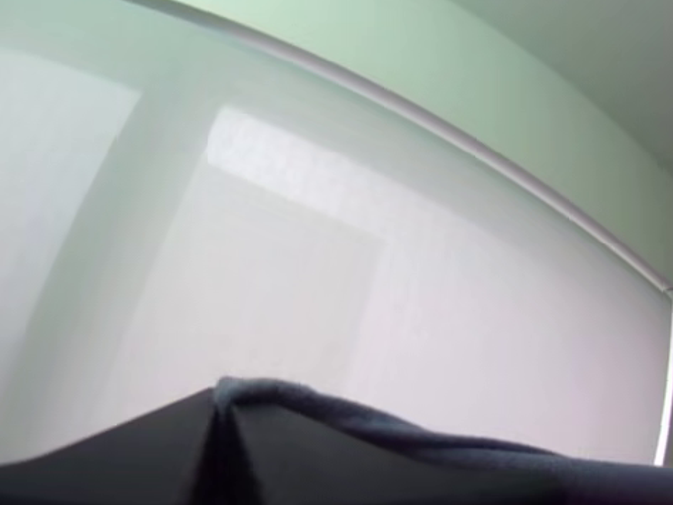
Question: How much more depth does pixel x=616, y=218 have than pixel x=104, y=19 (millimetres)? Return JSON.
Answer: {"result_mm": 310}

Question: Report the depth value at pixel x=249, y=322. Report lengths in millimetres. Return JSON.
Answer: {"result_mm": 669}

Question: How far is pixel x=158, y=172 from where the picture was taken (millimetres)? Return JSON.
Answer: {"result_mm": 679}

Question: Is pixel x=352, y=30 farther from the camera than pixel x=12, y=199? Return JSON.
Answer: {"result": true}

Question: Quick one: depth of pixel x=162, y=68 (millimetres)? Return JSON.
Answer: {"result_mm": 735}

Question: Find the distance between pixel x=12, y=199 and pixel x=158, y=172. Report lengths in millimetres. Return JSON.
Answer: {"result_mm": 222}

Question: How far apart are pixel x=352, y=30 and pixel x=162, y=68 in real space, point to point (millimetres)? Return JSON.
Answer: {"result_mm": 370}

